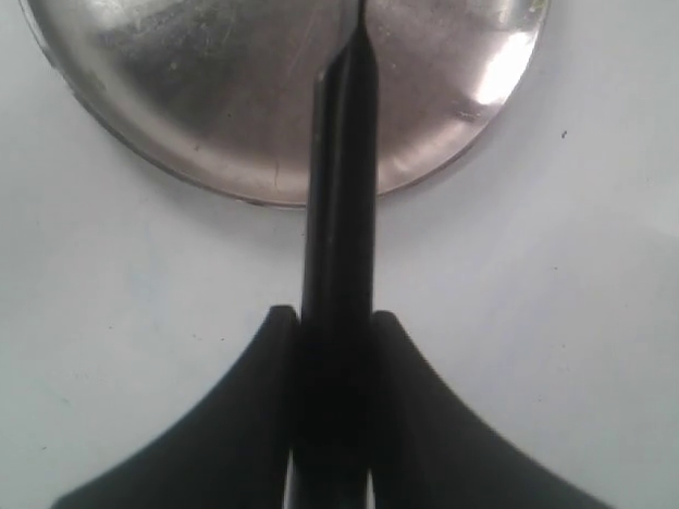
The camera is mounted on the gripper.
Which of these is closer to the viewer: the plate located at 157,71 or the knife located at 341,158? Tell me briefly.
The knife, it seems.
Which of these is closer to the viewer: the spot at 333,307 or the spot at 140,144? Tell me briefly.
The spot at 333,307, it seems.
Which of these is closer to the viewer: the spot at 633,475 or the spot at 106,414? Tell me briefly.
The spot at 106,414, it seems.
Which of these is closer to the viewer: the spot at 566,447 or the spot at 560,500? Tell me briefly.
The spot at 560,500, it seems.
